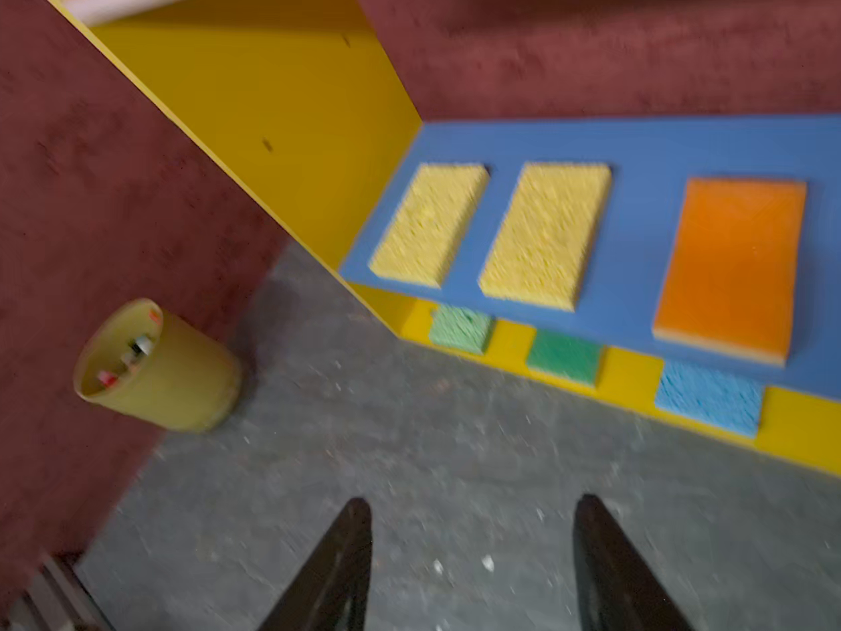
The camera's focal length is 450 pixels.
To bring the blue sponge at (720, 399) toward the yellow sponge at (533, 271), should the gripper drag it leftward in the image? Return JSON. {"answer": "yes"}
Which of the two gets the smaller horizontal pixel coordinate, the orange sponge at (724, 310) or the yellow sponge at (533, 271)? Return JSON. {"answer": "the yellow sponge"}
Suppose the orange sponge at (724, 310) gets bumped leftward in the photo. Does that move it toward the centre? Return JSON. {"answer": "yes"}
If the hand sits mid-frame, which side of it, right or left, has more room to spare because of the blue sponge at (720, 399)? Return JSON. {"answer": "left"}
